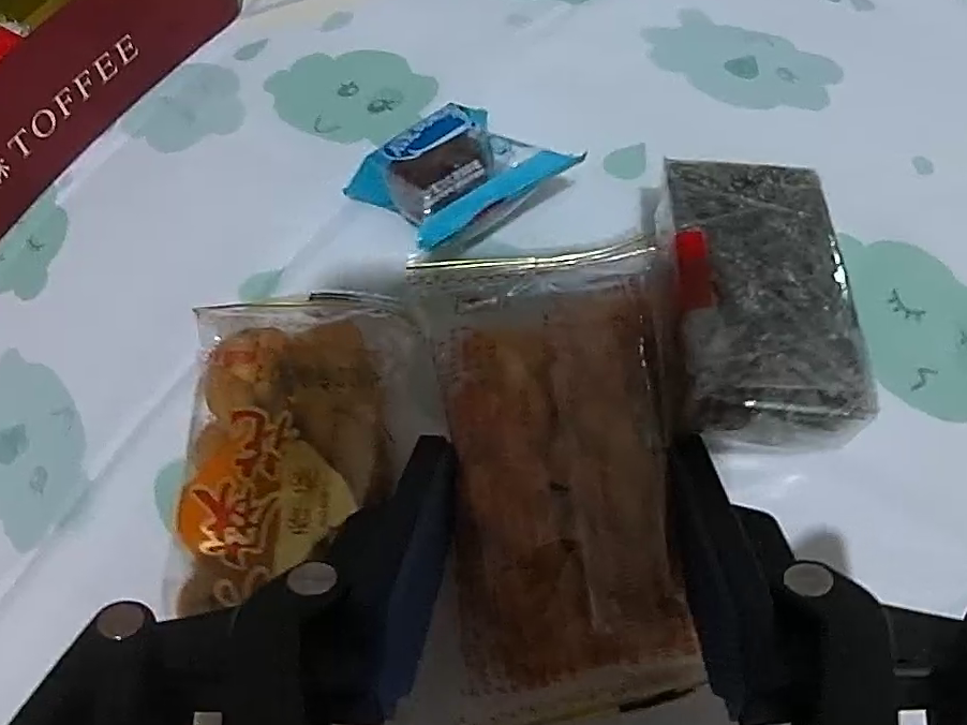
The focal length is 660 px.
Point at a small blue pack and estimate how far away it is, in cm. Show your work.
Position in the image: (447, 174)
Opposite edges: (427, 115), (491, 215)
Size in the image = √((491 − 427)² + (215 − 115)²) = 119 px
Physical size ≈ 2.9 cm
Depth = focal length × physical size / size in the image = 660 × 2.9 / 119 = 16.1 cm
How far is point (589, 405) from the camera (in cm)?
11.6
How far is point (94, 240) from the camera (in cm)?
16.6
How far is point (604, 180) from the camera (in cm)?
17.1
